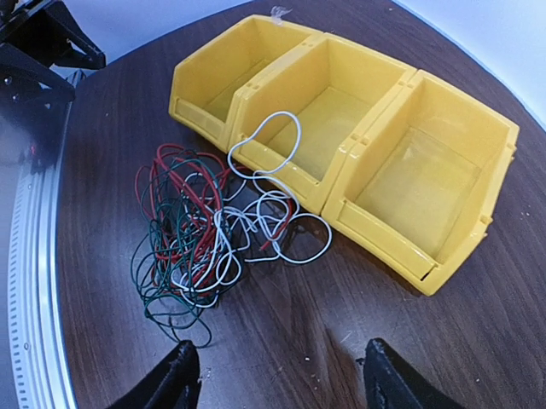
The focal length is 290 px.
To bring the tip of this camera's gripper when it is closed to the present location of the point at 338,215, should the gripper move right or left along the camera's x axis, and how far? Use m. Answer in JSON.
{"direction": "right", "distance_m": 0.049}

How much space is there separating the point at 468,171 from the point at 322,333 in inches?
9.17

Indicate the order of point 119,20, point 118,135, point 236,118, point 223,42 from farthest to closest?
point 119,20
point 118,135
point 223,42
point 236,118

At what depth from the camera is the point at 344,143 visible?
222 millimetres

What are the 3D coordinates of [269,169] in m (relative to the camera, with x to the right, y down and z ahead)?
(-0.008, -0.032, 0.274)

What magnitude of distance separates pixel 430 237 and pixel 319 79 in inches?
8.75

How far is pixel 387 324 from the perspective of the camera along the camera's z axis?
0.742 ft

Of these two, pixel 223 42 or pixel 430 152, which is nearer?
pixel 430 152

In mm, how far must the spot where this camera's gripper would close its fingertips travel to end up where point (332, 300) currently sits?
163

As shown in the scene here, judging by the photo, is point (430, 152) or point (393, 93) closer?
point (393, 93)

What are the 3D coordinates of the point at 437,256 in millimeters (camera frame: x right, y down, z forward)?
(151, 50, 242)

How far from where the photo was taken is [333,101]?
345 mm

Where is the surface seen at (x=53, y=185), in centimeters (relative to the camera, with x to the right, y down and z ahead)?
(-36.5, -2.8, 37.3)

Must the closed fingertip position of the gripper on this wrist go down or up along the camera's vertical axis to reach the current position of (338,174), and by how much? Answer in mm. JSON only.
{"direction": "up", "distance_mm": 77}

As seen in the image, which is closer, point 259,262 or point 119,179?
point 259,262

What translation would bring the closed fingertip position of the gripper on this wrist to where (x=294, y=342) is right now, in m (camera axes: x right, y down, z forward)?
(0.014, 0.068, 0.140)

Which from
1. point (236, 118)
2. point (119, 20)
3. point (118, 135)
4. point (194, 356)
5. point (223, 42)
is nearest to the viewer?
point (194, 356)

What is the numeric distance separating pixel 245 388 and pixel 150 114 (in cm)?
38.7

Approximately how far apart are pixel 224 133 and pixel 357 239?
0.170 meters

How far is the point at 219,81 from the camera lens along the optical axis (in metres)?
0.372

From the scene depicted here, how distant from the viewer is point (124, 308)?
0.878 ft

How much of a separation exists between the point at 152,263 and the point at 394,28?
520mm

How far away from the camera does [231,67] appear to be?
37.2 centimetres

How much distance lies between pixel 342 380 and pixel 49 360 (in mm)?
346

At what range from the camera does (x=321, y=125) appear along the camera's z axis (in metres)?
0.331

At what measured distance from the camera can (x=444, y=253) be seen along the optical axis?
0.715 ft

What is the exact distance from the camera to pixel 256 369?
0.741 ft
